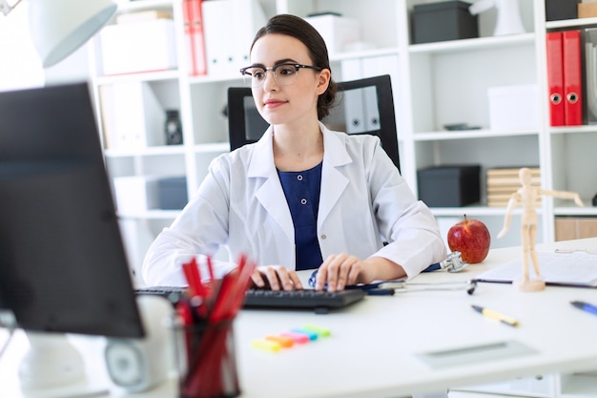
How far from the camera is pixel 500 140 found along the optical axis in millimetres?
3508

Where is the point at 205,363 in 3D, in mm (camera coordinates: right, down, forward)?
(-113, 200, 916)

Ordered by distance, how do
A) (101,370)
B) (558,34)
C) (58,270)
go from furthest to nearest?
1. (558,34)
2. (101,370)
3. (58,270)

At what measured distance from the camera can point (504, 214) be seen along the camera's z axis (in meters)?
3.31

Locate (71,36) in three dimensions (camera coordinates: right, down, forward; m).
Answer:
(-0.59, -0.42, 1.93)

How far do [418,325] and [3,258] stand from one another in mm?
650

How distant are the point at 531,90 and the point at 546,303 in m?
1.99

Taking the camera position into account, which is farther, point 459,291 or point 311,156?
point 311,156

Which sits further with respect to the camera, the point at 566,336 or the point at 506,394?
the point at 506,394

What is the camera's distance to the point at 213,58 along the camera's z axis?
12.3 feet

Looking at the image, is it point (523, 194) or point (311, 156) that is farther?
point (311, 156)

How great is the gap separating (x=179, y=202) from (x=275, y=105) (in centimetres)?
204

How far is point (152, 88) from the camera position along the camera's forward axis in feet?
14.1

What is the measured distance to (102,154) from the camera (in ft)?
2.87

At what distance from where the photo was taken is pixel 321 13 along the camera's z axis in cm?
353

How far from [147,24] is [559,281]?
2.93 m

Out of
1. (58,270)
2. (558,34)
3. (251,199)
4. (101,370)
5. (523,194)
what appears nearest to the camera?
(58,270)

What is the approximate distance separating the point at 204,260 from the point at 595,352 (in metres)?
0.89

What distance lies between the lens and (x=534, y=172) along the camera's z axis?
127 inches

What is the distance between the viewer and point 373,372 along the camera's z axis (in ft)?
3.35

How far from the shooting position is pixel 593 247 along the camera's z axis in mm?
1879

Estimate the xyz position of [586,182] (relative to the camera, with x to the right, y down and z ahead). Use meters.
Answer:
(1.29, -0.07, 3.36)

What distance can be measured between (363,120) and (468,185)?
1255 mm
